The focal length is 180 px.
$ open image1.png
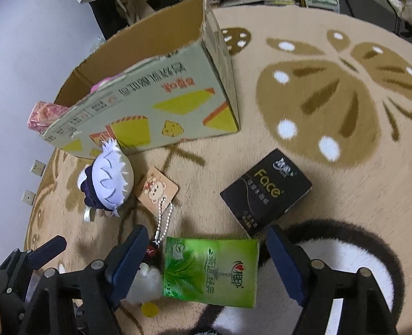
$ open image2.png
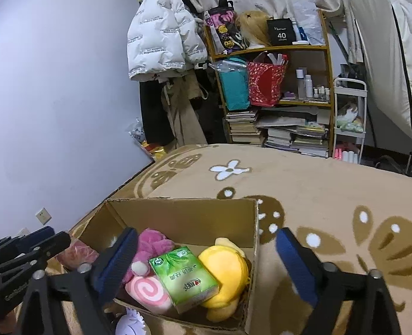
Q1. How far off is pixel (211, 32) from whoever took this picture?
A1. Roughly 867 millimeters.

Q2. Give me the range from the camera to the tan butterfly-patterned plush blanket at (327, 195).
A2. Roughly 310 millimeters.

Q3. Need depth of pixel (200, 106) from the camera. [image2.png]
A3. Roughly 1218 millimeters.

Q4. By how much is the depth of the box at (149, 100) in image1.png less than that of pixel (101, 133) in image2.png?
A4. 953 millimeters.

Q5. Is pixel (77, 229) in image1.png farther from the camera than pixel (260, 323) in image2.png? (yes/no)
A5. Yes.

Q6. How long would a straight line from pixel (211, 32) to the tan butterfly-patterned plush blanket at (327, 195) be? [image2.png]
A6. Roughly 1043 millimeters.

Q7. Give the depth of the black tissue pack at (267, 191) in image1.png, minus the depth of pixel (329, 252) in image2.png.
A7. -78 millimeters.

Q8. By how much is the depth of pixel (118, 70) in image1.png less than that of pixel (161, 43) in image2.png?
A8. 506 millimeters.

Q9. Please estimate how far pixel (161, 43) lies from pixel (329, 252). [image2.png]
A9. Roughly 1023 millimeters.

